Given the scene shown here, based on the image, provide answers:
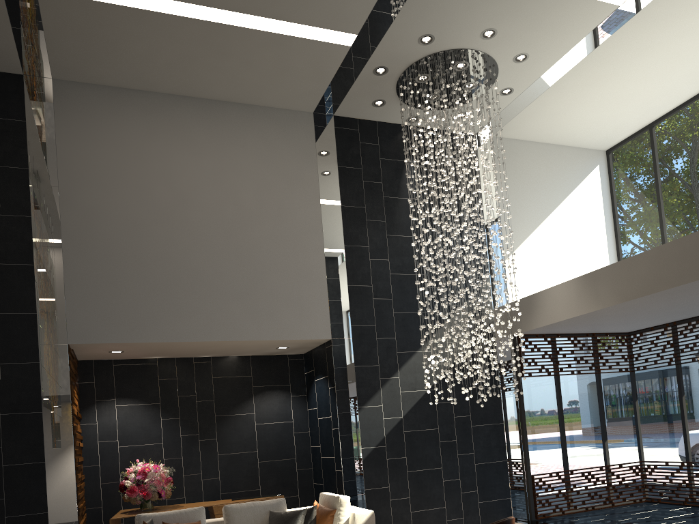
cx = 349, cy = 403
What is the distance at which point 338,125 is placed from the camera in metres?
8.19

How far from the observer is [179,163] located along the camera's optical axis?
24.1 feet

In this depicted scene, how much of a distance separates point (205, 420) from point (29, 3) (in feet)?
16.7

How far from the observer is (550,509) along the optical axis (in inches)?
349

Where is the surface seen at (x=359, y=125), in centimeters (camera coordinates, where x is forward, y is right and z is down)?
(831, 14, -392)

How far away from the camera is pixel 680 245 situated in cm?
627

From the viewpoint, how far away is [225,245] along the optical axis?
7477mm

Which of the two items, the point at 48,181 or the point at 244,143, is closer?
the point at 48,181

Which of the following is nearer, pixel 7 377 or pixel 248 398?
pixel 7 377

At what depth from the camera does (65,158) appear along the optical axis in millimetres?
6868

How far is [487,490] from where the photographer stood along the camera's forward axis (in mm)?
8619

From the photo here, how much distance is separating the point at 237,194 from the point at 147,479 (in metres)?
3.81

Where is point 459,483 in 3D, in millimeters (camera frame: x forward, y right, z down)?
(8450, 1573, 1150)

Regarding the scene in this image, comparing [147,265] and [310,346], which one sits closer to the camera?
[147,265]

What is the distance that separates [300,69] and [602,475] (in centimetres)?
733

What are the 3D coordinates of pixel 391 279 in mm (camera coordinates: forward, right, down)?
(8305, 592, -1750)

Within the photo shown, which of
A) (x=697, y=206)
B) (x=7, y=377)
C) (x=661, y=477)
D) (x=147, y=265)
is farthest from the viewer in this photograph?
(x=661, y=477)

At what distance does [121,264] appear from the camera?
276 inches

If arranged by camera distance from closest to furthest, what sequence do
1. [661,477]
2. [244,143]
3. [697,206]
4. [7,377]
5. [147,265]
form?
[7,377] < [147,265] < [244,143] < [697,206] < [661,477]

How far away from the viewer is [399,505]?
808cm

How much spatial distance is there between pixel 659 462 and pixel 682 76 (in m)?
5.52

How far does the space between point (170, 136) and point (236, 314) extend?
7.66ft

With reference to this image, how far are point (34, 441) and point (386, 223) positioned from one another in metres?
5.33
